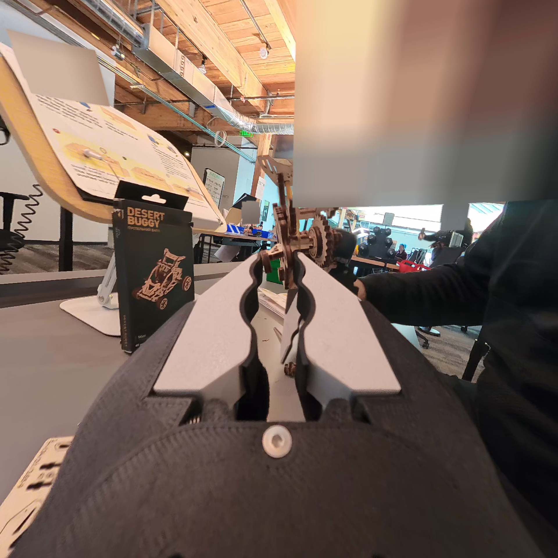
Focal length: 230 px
the instruction sheet @ (114, 151) vs the wooden model assembly @ (297, 238) nearer = the wooden model assembly
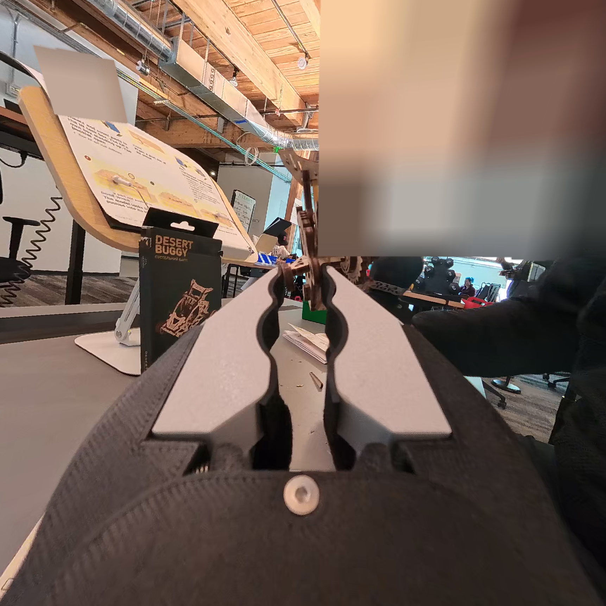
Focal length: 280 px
the brown wooden model assembly @ (308, 253) vs the dark model box @ (180, 289) nearer = the brown wooden model assembly
